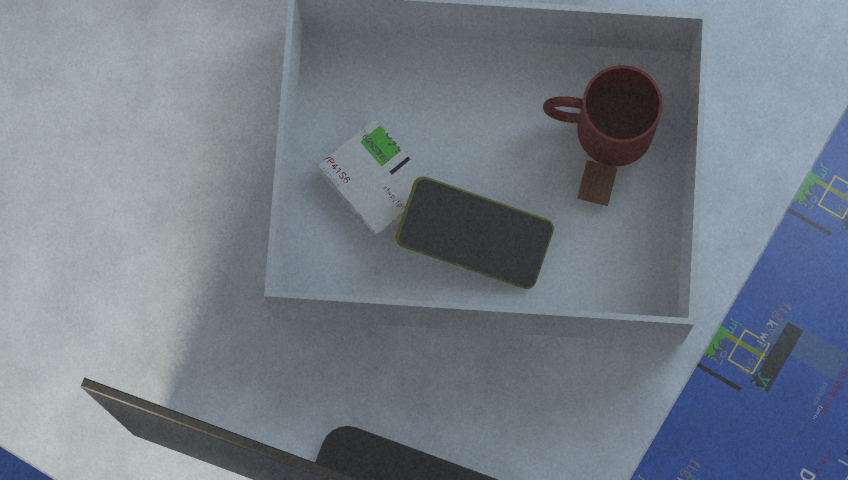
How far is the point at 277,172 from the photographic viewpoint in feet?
7.394

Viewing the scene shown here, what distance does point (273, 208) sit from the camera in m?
2.247

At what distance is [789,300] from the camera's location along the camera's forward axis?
3136 mm

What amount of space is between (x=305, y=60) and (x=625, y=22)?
32.6 centimetres

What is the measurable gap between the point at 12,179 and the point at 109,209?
4.01 inches

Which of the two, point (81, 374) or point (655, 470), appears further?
point (655, 470)

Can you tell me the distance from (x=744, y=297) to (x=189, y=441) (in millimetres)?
1281

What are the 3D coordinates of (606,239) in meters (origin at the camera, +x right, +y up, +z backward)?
(0.179, 0.000, -2.357)

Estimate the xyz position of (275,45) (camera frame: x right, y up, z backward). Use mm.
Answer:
(-149, 195, -2403)

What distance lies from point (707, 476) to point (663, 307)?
0.797 m

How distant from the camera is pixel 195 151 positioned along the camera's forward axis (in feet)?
7.815

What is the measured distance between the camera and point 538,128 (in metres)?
2.380

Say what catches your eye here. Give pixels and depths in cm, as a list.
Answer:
- mug (613, 114): 237.8 cm
- phone (474, 232): 232.2 cm

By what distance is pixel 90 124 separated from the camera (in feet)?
7.836

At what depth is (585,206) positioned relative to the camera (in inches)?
93.05

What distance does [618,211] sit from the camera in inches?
93.00

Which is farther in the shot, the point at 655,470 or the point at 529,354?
the point at 655,470
